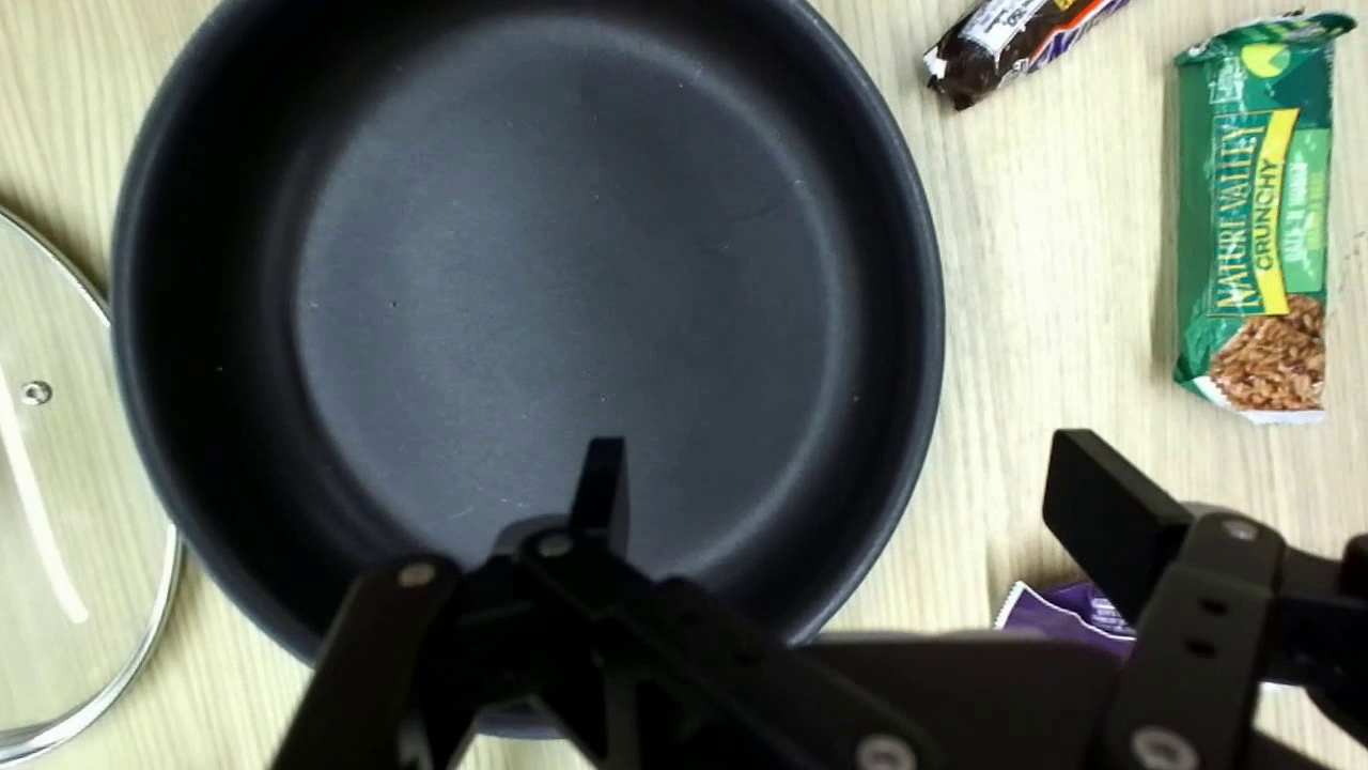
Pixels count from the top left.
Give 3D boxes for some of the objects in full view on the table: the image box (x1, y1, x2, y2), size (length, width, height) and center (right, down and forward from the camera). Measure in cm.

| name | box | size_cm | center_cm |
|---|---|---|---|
| green granola bar | [1175, 13, 1356, 424] | [13.3, 5.1, 2.5] | [19.6, -5.4, 26.6] |

